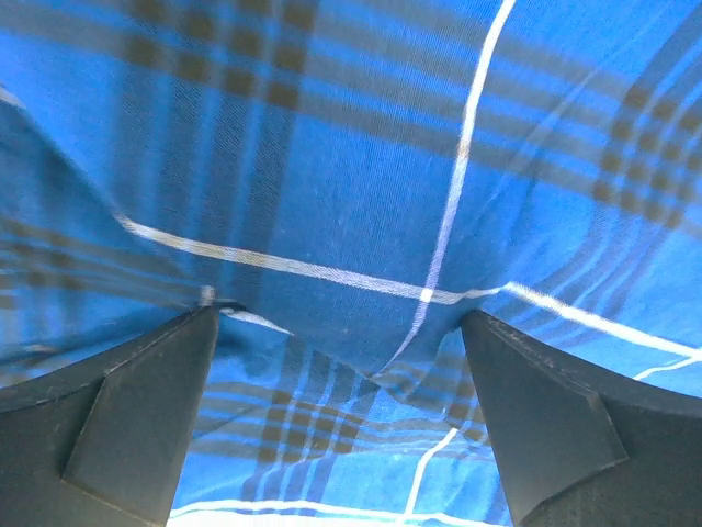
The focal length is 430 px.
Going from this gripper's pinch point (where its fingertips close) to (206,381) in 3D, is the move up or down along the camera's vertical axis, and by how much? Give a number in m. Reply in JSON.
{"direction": "down", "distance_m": 0.022}

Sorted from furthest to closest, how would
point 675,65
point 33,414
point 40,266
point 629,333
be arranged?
1. point 629,333
2. point 40,266
3. point 675,65
4. point 33,414

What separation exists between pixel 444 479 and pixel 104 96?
21.2 centimetres

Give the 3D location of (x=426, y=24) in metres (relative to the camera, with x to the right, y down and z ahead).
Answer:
(0.019, -0.056, 0.098)

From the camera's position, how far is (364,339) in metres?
0.144

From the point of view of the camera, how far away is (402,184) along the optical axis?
0.116 m

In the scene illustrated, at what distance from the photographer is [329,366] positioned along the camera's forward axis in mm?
156

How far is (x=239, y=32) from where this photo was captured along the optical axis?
97 millimetres

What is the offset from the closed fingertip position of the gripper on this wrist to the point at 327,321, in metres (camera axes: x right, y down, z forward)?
(-0.003, -0.001, -0.010)

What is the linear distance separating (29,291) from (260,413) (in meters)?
0.090

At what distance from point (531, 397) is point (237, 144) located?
9.3 centimetres

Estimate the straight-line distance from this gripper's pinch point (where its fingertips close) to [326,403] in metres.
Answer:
0.041

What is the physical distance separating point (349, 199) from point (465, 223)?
35 mm

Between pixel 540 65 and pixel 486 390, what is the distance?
0.090 meters

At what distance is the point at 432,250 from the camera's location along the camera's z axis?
12.7cm

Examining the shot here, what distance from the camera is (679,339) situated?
0.154 m

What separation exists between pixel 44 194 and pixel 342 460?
156 mm

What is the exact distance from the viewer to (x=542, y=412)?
0.092 meters

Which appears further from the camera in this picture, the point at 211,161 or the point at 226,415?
the point at 226,415

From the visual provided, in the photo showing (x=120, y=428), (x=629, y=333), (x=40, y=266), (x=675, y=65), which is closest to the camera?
(x=120, y=428)

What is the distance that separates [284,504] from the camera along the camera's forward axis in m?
0.203

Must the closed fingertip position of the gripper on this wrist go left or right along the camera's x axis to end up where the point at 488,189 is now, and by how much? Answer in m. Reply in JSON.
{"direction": "right", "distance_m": 0.043}

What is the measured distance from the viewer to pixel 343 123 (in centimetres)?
10.7

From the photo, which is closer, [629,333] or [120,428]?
[120,428]

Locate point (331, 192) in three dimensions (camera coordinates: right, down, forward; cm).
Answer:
(-0.3, -2.0, 11.6)

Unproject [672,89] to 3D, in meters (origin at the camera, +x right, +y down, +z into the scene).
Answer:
(0.087, -0.047, 0.112)

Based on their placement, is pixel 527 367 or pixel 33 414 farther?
pixel 527 367
